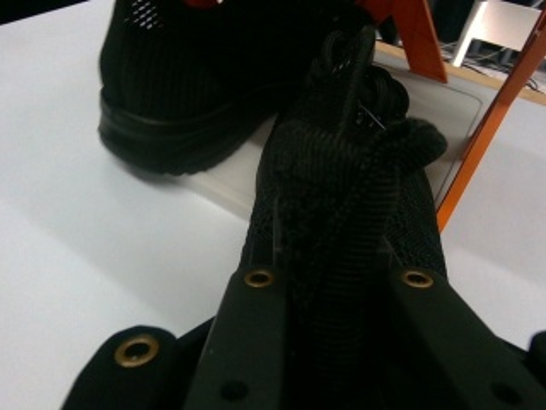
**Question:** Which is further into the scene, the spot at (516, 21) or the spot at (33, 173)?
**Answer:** the spot at (516, 21)

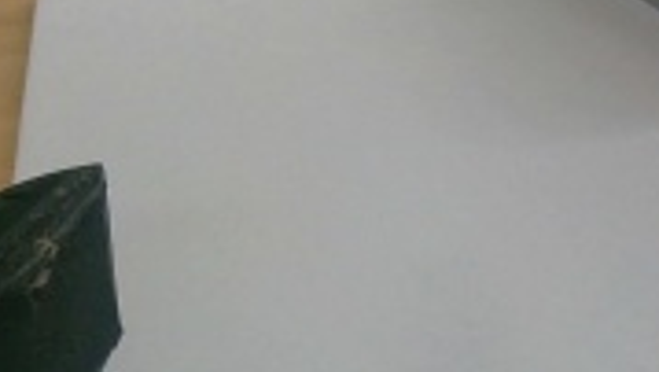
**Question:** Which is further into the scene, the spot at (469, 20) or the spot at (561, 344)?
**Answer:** the spot at (469, 20)

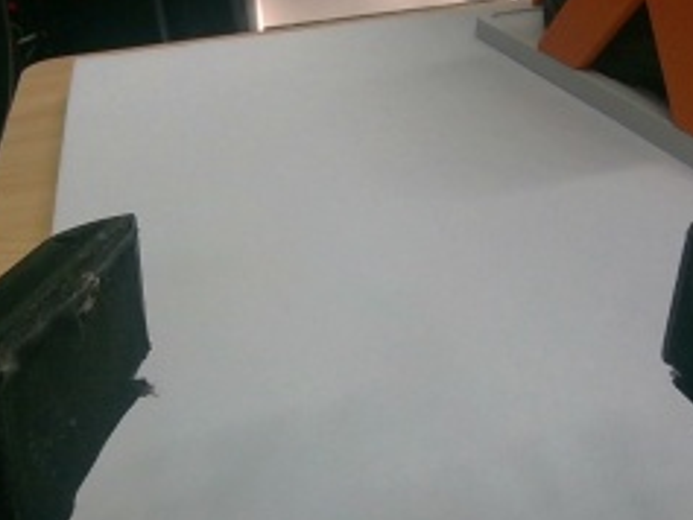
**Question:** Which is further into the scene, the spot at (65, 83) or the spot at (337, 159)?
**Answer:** the spot at (65, 83)

